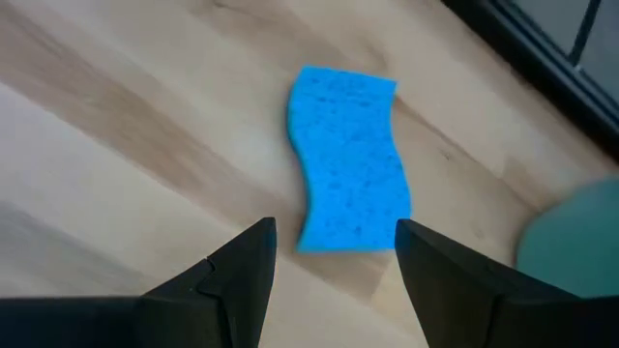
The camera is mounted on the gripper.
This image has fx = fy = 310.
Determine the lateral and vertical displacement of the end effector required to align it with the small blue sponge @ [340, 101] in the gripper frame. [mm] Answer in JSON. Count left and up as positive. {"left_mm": -7, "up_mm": 34}
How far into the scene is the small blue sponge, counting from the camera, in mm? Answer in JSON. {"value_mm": 184}
